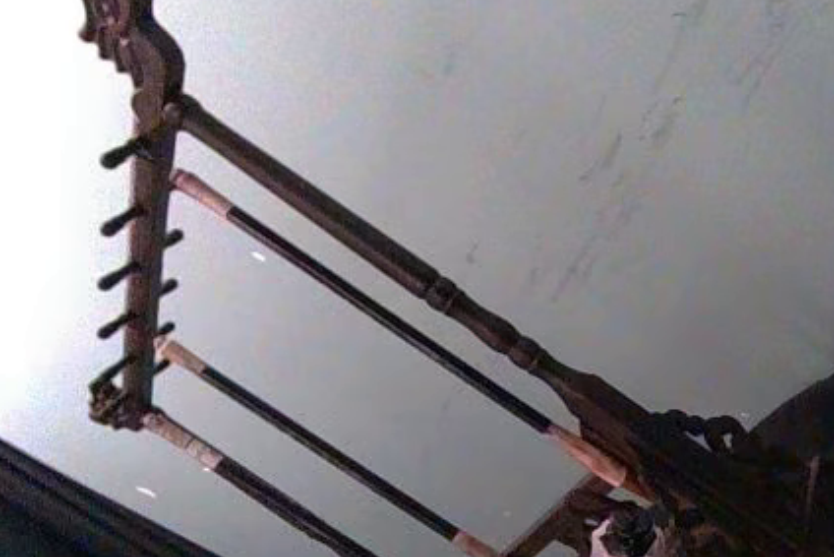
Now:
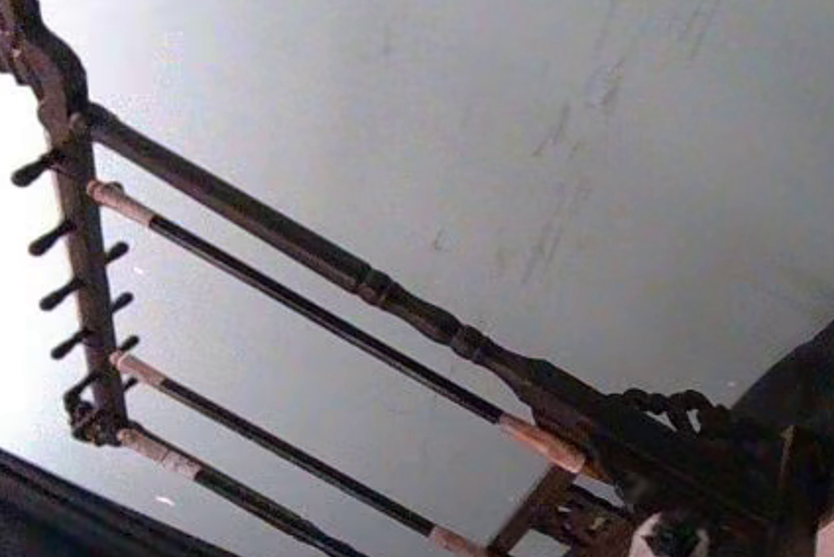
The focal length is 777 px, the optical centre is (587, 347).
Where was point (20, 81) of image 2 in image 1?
[121, 69]
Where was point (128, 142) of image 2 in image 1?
[216, 135]
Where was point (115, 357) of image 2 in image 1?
[158, 341]
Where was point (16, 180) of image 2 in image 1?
[104, 161]
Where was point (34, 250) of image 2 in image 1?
[105, 231]
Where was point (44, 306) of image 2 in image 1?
[101, 285]
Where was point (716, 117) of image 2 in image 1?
[764, 158]
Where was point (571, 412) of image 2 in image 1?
[619, 427]
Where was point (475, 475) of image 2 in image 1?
[476, 488]
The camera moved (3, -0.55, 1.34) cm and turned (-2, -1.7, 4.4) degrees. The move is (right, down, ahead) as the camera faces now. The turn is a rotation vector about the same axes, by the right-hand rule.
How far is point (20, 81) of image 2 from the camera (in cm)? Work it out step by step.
Match in image 1: (121, 69)
Lens distortion: small
Without the rotation = (121, 69) rotated by (2, 1.7, -4.4) degrees = (126, 79)
Disparity in x = 126 − 20 = 106 px
Pixels from centre = 126 − 587 = -461 px
Depth = (focal length × move right − pixels from centre × move ahead) / disparity = (777 × 3 − (-461) × 1.34) / 106 = (2331 − (-617.74)) / 106 = 2948.74 / 106 = 27.8 cm
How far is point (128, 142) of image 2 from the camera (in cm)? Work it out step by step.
Match in image 1: (216, 135)
Lens distortion: small
Without the rotation = (216, 135) rotated by (2, 1.7, -4.4) degrees = (225, 137)
Disparity in x = 225 − 128 = 97 px
Pixels from centre = 225 − 587 = -362 px
Depth = (focal length × move right − pixels from centre × move ahead) / disparity = (777 × 3 − (-362) × 1.34) / 97 = (2331 − (-485.08)) / 97 = 2816.08 / 97 = 29.0 cm
